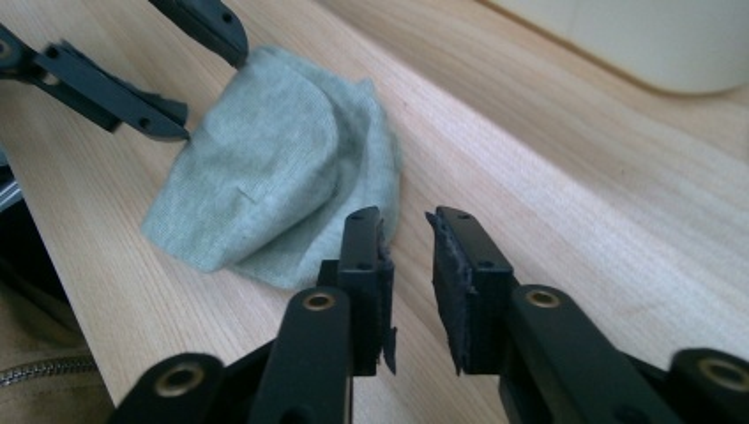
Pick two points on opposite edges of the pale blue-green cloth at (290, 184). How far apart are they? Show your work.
True span ≈ 8.1 cm
Endpoints: (243, 274), (345, 82)
Span in the image = sqrt((345 - 243)^2 + (274 - 82)^2) = 217 px
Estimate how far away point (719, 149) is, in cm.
12.5
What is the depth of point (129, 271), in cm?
16.0
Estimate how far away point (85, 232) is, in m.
0.17
